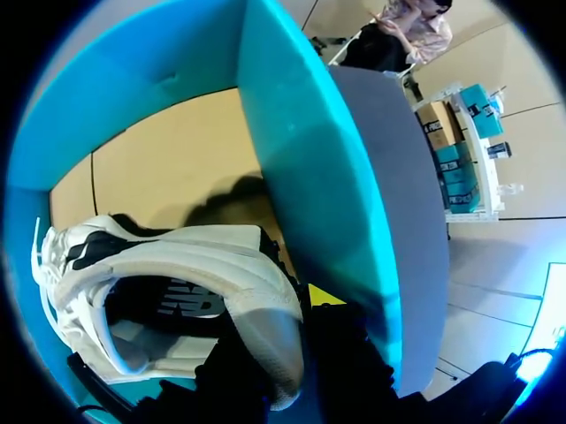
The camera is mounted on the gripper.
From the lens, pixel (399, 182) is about 9.6 in away.
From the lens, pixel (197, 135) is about 6.3 in away.
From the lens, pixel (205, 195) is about 6.5 in away.
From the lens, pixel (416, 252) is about 9.9 in away.
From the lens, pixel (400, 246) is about 9.5 in away.
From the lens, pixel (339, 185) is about 2.7 in away.
